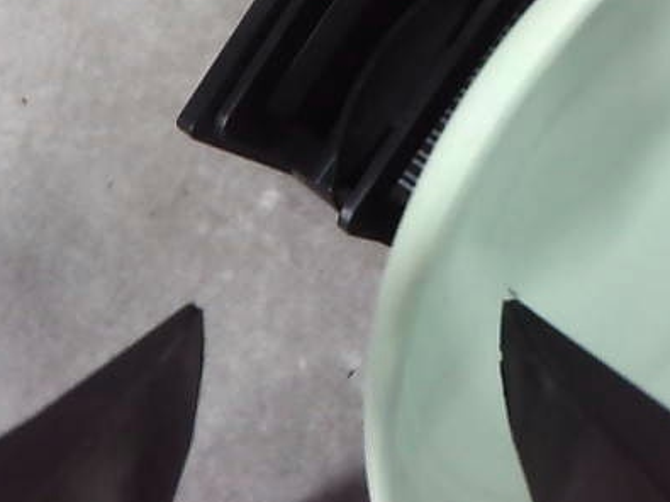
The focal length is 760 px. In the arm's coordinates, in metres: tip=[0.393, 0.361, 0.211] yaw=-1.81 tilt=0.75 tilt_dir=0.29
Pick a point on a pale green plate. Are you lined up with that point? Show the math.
Pale green plate: pixel (652, 168)
Going straight down, the gripper lands at: (373, 330)
Offset right in the picture ≈ 0.043 m
Offset up in the picture ≈ 0.038 m
Picture right, in the arm's axes = (cos(yaw), sin(yaw)) = (cos(-1.81), sin(-1.81)) = (-0.237, -0.972)
Picture up, in the arm's axes = (-sin(yaw), cos(yaw)) = (0.972, -0.237)
Move = offset right * picture right + offset up * picture up = 0.043 * (-0.237, -0.972) + 0.038 * (0.972, -0.237) = (0.027, -0.051) m
Target = tip + move = (0.393, 0.361) + (0.027, -0.051) = (0.420, 0.310) m
Distance to move = sqrt(0.027^2 + (-0.051)^2) = 0.058 m
Lined up (within 0.02 m)? 0.058 >= 0.02, so no
